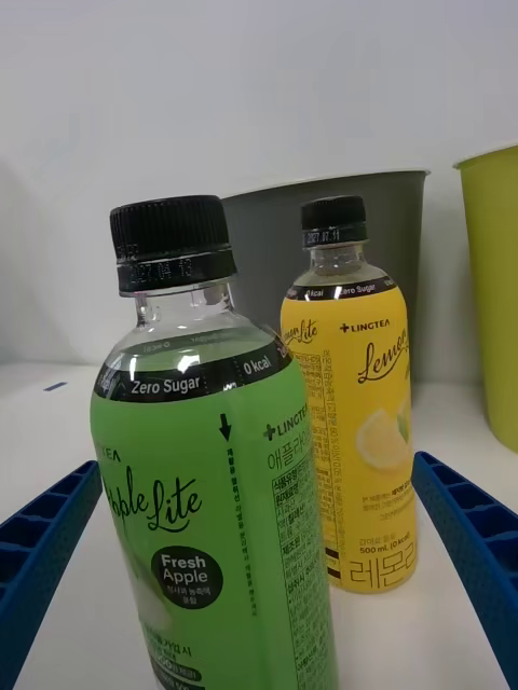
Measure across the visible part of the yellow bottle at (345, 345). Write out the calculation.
True span ≈ 20.4 cm
Opposite edges: (333, 198), (366, 592)
Span in pixels = √((366 − 333)² + (592 − 198)²) = 395 px
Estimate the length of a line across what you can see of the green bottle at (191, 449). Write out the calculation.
True span ≈ 5.6 cm
Opposite edges: (99, 460), (309, 437)
Span in pixels = √((309 − 99)² + (460 − 437)²) = 211 px
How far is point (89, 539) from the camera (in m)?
0.305
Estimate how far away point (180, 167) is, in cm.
54.7
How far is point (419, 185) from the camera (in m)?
0.340
